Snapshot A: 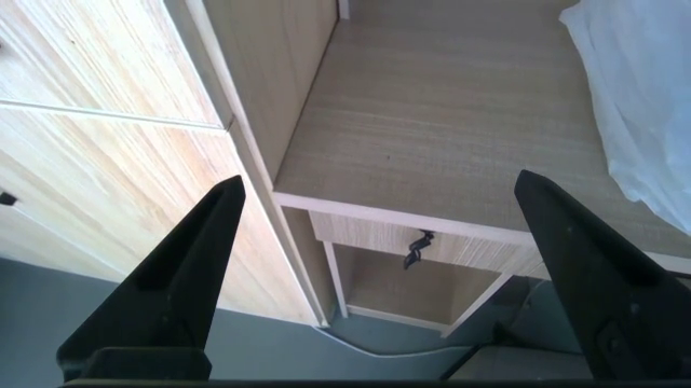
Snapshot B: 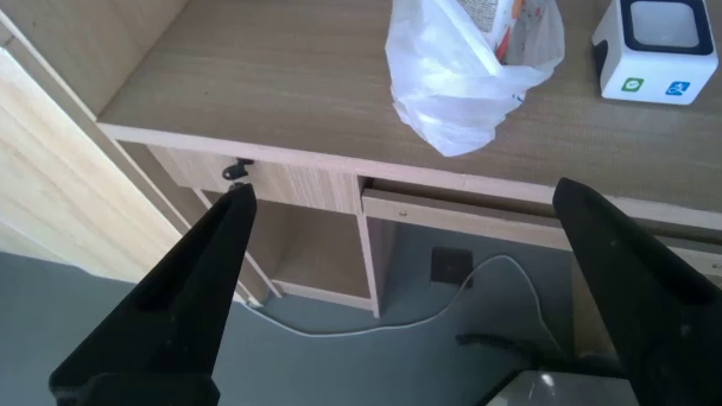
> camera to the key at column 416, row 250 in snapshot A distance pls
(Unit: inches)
approx. 16.1 inches
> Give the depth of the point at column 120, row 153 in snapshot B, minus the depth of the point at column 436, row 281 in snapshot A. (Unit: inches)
-15.8 inches
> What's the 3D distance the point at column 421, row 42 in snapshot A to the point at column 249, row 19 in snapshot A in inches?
approx. 11.2 inches
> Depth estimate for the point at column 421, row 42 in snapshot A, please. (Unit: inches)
approx. 19.1 inches
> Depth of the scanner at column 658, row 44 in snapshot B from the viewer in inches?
approx. 15.8 inches
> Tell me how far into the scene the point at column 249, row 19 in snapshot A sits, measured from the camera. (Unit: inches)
approx. 11.0 inches
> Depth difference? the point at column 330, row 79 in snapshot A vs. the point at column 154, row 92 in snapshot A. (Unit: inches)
approx. 7.4 inches
